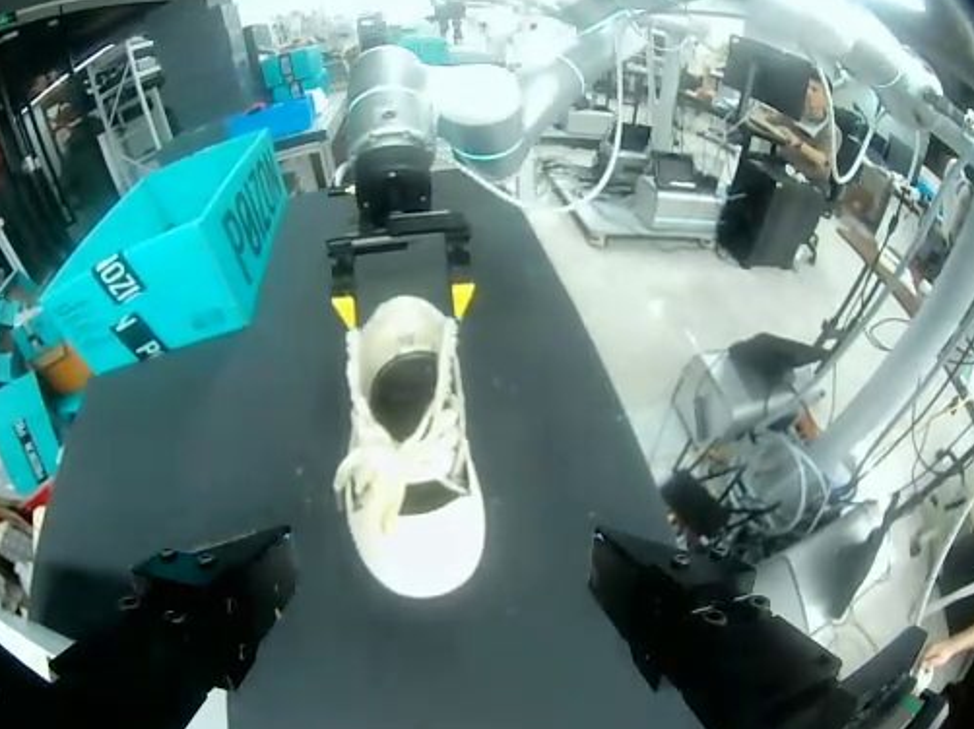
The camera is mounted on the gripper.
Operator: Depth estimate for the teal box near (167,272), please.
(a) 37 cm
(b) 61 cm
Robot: a
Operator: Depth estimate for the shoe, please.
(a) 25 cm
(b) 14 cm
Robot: a
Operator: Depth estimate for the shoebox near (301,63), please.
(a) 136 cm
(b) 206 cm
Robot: a
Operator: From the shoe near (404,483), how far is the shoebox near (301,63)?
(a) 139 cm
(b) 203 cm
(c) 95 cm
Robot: b
